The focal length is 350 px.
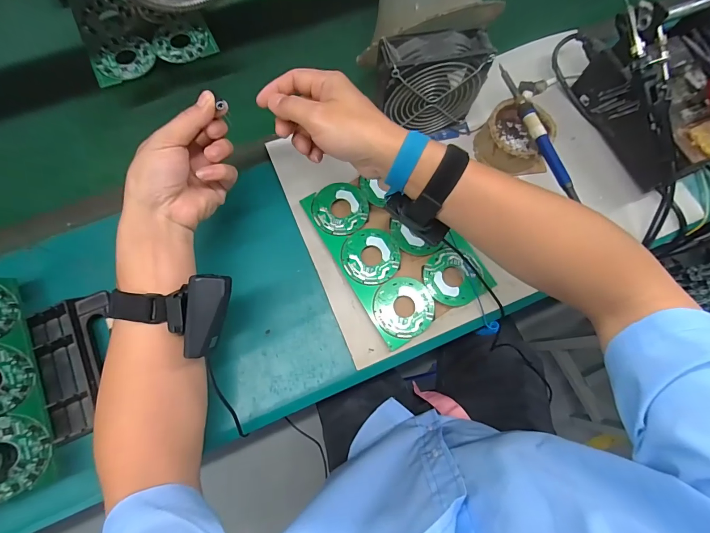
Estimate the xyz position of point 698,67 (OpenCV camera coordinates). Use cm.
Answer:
(39.5, -22.9, 39.8)

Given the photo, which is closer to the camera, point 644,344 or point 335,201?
point 644,344

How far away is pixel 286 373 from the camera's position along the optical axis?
0.391 m

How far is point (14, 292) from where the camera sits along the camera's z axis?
368 millimetres

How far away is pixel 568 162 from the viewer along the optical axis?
1.552 feet

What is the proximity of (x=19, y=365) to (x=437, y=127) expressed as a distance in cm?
53.6

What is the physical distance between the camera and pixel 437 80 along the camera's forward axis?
0.392 metres

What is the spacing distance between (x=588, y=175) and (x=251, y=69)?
0.510 metres

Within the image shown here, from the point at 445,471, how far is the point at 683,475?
0.626 feet

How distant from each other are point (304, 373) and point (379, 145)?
0.843ft

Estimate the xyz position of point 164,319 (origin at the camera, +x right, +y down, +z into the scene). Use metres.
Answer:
(-0.161, 0.045, 0.293)

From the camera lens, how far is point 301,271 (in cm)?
42.0

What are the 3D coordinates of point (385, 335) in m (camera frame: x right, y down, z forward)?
(0.035, 0.078, 0.392)

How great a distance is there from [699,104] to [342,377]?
1.729ft

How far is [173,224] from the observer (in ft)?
1.007

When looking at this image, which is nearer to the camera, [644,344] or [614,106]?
[644,344]

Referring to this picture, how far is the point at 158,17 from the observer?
45.2cm

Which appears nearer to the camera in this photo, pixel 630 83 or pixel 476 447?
pixel 476 447

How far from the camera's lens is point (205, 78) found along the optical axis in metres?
0.516

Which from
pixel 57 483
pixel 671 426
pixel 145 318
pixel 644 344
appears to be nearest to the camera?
pixel 671 426

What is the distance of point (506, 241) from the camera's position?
313 millimetres

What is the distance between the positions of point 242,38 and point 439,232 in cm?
41.7

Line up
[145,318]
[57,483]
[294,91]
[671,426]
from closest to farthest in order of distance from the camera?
[671,426]
[145,318]
[294,91]
[57,483]
